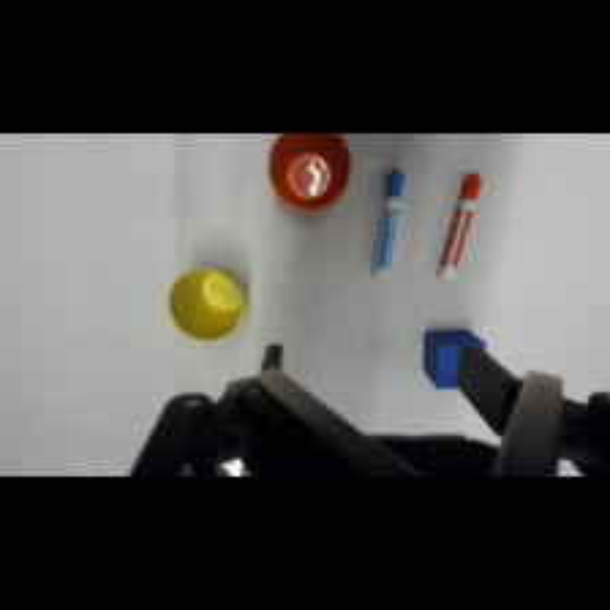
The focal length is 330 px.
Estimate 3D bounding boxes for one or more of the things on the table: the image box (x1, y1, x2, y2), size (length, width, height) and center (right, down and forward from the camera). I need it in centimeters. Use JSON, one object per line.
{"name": "blue cube", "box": [425, 330, 487, 389], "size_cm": [7.1, 5.5, 5.9], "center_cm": [18.4, 6.2, 40.7]}
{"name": "yellow cup", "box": [169, 270, 245, 343], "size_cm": [7.8, 6.5, 6.6], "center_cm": [-11.3, -0.4, 39.1]}

